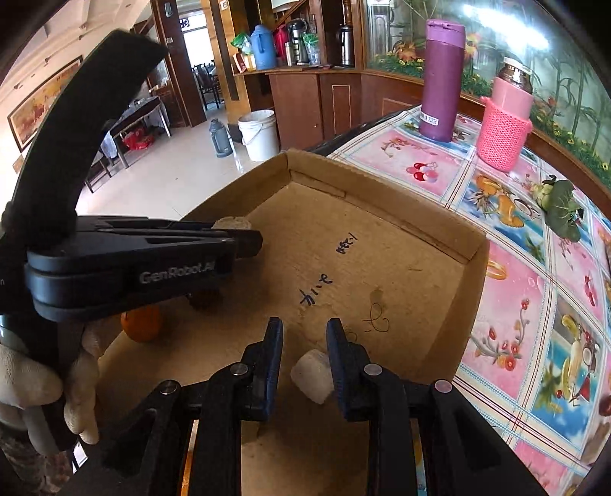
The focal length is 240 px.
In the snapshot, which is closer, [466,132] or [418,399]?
[418,399]

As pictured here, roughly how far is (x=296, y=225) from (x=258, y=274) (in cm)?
5.6

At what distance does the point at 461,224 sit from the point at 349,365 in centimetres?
13.5

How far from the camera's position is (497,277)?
0.15 metres

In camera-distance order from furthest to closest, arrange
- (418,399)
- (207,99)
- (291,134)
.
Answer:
(207,99), (291,134), (418,399)

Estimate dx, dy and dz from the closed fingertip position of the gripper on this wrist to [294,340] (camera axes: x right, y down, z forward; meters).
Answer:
(-0.006, 0.012, 0.012)

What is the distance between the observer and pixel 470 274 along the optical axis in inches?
5.51

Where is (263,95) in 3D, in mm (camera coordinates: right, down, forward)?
(-325, -1424, 1602)

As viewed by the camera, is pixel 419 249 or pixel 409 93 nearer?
pixel 419 249

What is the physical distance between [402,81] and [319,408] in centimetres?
135.1

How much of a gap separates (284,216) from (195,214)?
0.262 feet

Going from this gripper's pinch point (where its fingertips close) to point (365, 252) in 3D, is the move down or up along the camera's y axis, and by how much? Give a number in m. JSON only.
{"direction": "up", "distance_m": 0.045}

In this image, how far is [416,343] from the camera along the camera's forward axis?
0.13 metres

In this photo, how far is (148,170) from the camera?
6.901ft

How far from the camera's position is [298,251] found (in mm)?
184

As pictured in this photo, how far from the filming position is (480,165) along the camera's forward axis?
0.26 metres

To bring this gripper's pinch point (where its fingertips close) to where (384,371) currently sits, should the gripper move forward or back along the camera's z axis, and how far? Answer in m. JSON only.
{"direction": "back", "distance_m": 0.054}

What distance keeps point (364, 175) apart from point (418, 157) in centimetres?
15.1

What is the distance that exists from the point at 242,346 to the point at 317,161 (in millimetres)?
172

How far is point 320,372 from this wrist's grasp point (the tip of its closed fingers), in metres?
0.03

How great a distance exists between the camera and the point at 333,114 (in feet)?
3.95

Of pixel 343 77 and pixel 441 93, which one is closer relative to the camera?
pixel 441 93

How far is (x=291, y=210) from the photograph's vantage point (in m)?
0.21

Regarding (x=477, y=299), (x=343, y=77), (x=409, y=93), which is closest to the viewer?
(x=477, y=299)

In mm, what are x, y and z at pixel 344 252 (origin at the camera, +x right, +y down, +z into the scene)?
(33, -9, 179)

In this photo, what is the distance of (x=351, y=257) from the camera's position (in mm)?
175

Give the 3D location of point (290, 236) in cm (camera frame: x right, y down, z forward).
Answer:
(-0.9, -2.2, 19.5)
